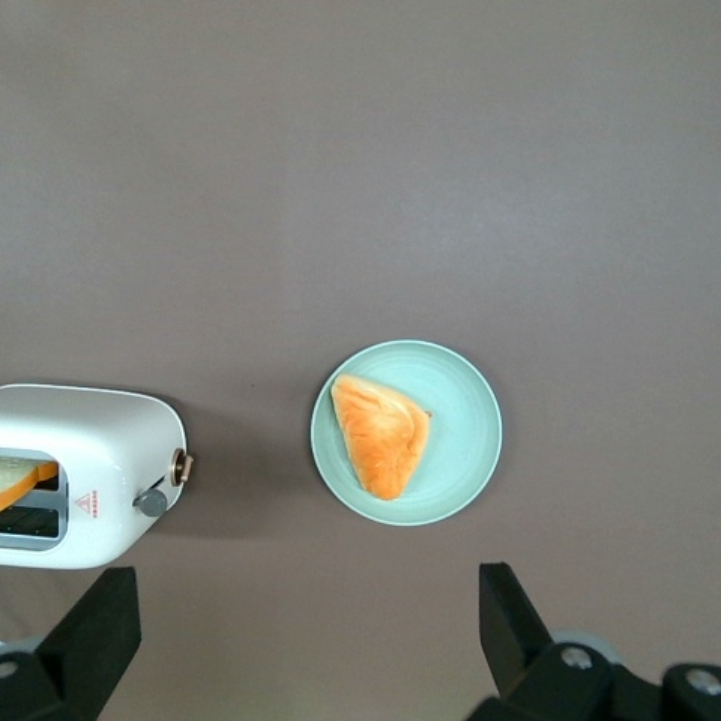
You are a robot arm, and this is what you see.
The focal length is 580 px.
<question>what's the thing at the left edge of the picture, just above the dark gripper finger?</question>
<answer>it's a white toaster, partly cut off by the edge of the picture.</answer>
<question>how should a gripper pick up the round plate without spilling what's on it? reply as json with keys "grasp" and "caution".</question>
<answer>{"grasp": "pinch the rim on a clear side, away from the food", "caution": "keep it level and lift slowly so the food doesn't slide off"}</answer>
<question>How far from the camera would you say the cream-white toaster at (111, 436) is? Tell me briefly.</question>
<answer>From the lens, the cream-white toaster at (111, 436) is about 50.0 centimeters away.</answer>
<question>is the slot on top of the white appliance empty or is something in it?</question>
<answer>something is in it</answer>
